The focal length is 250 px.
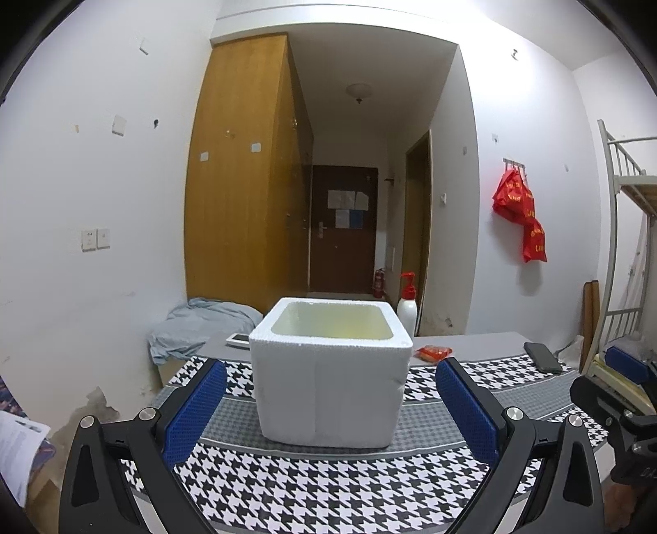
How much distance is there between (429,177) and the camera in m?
2.076

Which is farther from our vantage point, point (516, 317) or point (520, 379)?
point (516, 317)

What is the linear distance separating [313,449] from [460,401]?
0.279 m

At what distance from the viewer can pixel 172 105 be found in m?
0.991

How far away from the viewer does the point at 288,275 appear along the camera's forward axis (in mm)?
2280

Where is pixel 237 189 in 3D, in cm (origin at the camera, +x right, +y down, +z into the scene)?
(-56.8, -58.7, 138.8)

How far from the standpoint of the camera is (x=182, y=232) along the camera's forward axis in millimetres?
1433

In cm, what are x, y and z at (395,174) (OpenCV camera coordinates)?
(91.8, -158.1, 325.8)

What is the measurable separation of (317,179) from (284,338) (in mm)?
3937

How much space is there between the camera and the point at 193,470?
21.7 cm

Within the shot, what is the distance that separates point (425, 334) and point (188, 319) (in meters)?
1.923

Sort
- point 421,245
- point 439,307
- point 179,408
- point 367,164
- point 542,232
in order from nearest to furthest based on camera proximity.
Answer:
point 179,408
point 542,232
point 439,307
point 421,245
point 367,164

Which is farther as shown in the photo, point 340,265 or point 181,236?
point 340,265

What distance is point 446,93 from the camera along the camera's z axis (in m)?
1.454

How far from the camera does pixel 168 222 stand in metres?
1.250

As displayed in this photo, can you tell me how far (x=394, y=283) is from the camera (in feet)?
11.063

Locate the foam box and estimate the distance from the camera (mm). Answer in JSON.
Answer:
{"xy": [330, 369], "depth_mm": 260}

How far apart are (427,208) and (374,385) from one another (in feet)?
7.685
